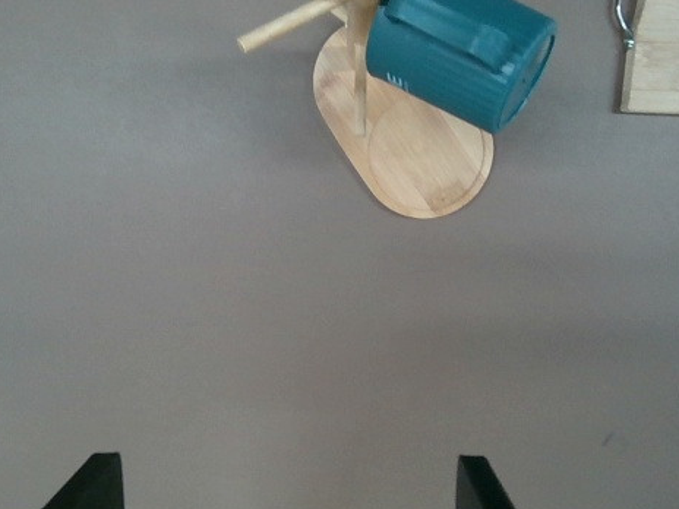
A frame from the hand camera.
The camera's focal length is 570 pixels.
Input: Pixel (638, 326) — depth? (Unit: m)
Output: Approximately 0.624 m.
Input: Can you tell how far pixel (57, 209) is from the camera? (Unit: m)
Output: Approximately 0.609 m.
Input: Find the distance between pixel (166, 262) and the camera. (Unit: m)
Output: Approximately 0.617 m.
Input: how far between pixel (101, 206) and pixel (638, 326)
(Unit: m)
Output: Approximately 0.600 m.
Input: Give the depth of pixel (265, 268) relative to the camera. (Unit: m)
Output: Approximately 0.617 m.
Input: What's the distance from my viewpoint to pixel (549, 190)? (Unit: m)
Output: Approximately 0.605 m.
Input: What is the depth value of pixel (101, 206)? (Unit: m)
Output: Approximately 0.609 m.
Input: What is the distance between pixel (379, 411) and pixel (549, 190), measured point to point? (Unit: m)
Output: Approximately 0.304 m.
